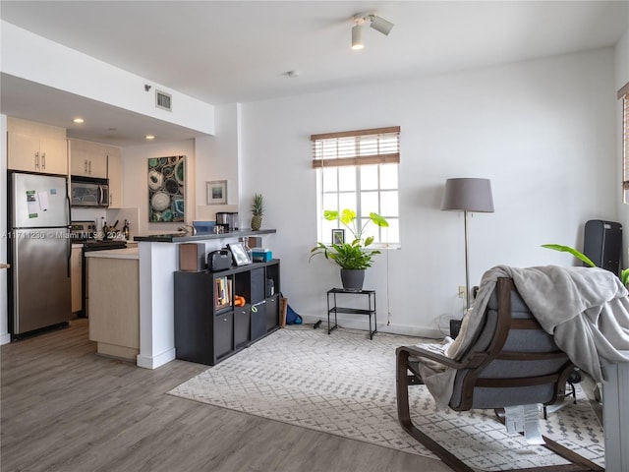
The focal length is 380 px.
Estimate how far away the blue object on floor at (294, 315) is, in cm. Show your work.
Opposite edges: (288, 304), (288, 325)
Physical span ≈ 25.2 cm
Span in the image = 325 - 304 = 21 px
Depth = focal length × physical span / span in the image = 380 × 25.2 / 21 = 456.0 cm
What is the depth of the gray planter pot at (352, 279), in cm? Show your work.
Opposite edges: (340, 276), (365, 276)
Physical span ≈ 26.1 cm
Span in the image = 365 - 340 = 25 px
Depth = focal length × physical span / span in the image = 380 × 26.1 / 25 = 396.7 cm
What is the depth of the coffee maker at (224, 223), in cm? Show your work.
Opposite edges: (224, 211), (224, 232)
Physical span ≈ 25.1 cm
Span in the image = 232 - 211 = 21 px
Depth = focal length × physical span / span in the image = 380 × 25.1 / 21 = 454.2 cm
